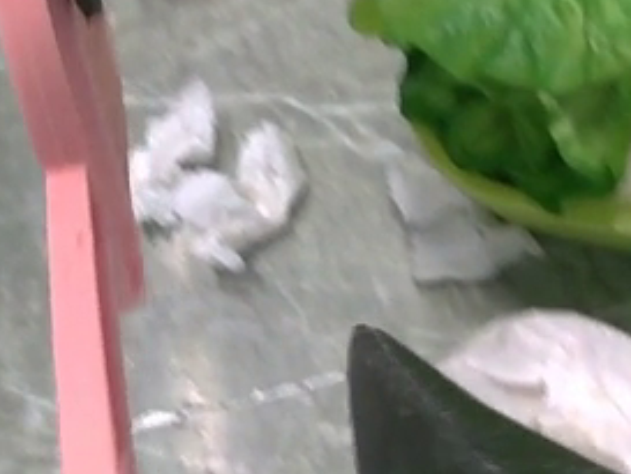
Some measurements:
Along the viewing direction, how far away is pixel <585, 232>? (in mm) Leave out the unit. 399
How far away does pixel <428, 447> sit from the point where this was shot? (in mm) Leave out the unit. 101
Tell me the distance between pixel <290, 371> and pixel <595, 225>. (in mm) Leave out the unit. 162
Estimate how far from the lens pixel <343, 172> is. (in mm) Leave out the unit. 489
